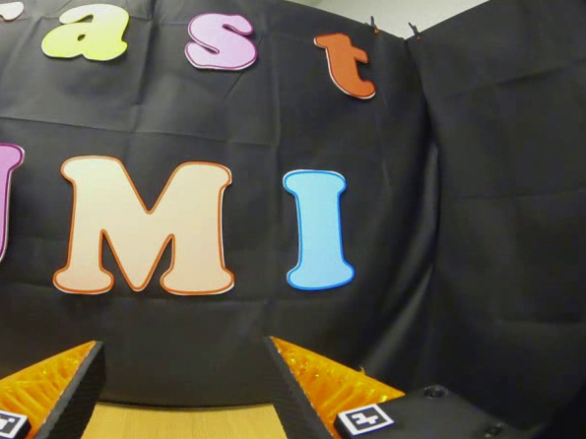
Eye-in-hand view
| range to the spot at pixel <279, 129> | 73.6 centimetres |
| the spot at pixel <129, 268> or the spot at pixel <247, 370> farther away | the spot at pixel <247, 370> |
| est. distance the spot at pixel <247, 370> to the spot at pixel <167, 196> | 46.6 centimetres |
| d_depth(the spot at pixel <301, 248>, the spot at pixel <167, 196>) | 12.3 centimetres |
